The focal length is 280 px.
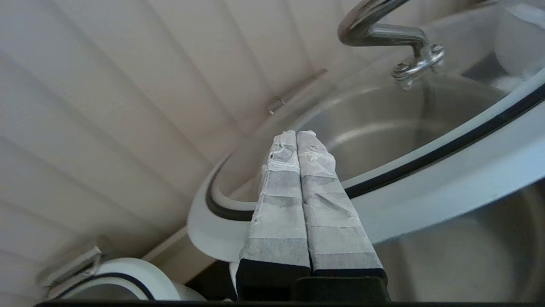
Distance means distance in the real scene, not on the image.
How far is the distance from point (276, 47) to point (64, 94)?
0.274 metres

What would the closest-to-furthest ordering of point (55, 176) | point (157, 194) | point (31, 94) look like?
point (31, 94) < point (55, 176) < point (157, 194)

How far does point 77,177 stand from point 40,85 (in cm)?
13.2

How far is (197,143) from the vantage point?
1.426 ft

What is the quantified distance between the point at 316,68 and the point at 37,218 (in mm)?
469

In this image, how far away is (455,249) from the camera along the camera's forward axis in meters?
0.308

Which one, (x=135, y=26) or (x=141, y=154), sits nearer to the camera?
(x=135, y=26)

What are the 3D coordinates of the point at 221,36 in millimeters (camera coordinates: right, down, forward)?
(-67, -156, 360)

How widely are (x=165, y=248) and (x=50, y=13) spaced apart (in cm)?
37.4

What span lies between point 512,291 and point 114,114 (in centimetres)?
48.1

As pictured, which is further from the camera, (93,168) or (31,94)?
(93,168)

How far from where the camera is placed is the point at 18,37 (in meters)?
0.275

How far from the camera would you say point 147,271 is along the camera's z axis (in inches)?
13.37

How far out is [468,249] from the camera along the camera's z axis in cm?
30.2

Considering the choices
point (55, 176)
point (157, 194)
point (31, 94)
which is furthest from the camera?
point (157, 194)

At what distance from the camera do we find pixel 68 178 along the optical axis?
1.235 ft

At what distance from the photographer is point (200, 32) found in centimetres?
34.7

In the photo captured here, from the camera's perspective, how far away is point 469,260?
29.4 cm

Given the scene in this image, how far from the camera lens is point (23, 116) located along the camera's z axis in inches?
12.34

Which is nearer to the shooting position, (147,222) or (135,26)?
(135,26)

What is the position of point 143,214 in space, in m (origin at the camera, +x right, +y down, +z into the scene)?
(-0.217, 0.097, 0.463)

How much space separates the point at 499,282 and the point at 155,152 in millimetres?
442

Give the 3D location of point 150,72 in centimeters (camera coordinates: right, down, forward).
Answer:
(-15.4, -10.6, 34.7)
